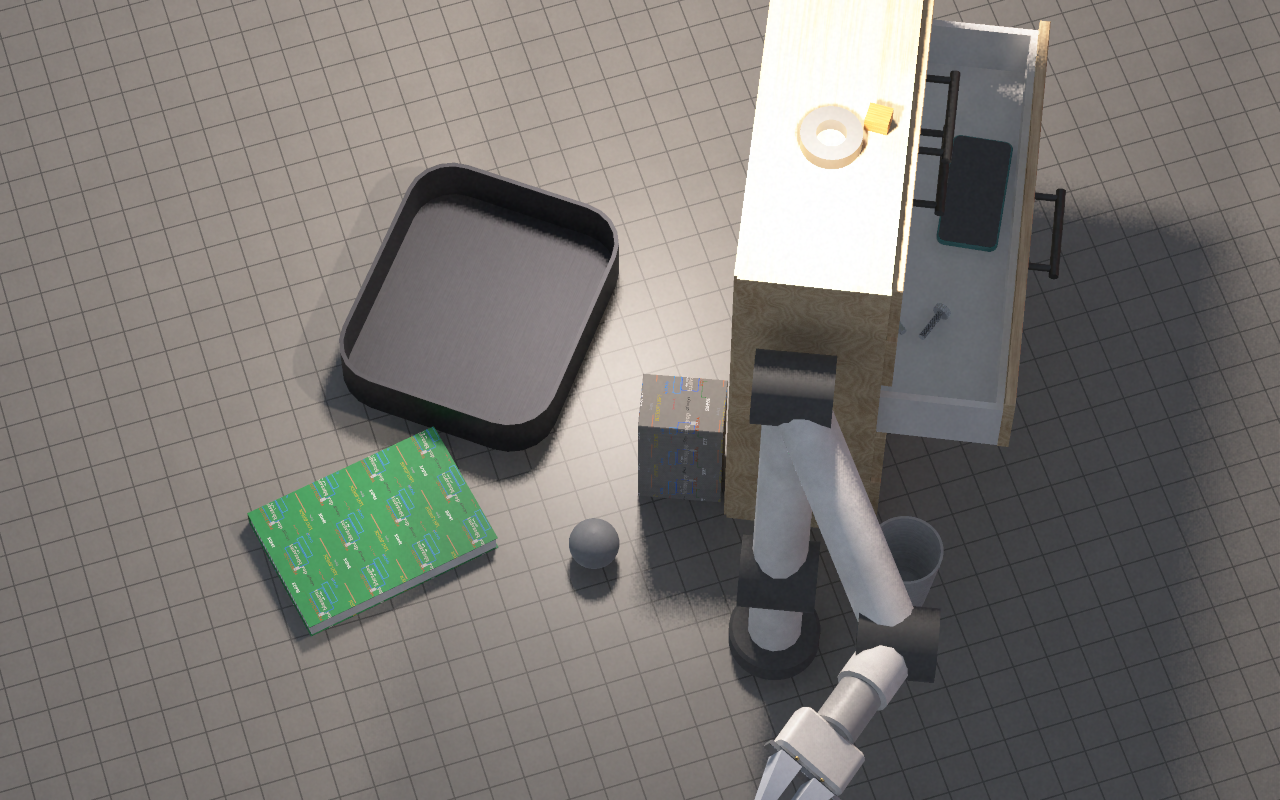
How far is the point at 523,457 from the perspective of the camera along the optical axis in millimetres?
4596

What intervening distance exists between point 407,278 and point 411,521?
0.33 meters

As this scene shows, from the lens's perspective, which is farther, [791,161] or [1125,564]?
[1125,564]

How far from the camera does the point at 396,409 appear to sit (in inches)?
181.29

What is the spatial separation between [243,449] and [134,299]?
0.24 metres

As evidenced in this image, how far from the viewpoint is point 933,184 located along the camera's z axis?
4.50 metres

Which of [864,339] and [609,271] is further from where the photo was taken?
[609,271]

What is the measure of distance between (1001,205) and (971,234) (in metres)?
0.05

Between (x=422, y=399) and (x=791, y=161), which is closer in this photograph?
(x=791, y=161)

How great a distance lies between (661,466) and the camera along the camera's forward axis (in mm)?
4503

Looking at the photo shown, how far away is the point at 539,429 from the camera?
4578 mm

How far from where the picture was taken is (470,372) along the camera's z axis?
4644mm

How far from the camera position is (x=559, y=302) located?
4687 mm

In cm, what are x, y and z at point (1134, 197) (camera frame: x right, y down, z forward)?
(58.2, -23.8, 475.7)

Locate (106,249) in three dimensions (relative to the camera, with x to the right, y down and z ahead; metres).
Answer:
(-0.623, -0.176, 4.723)

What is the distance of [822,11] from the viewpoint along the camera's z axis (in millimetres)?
4232

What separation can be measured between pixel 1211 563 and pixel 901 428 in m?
0.43
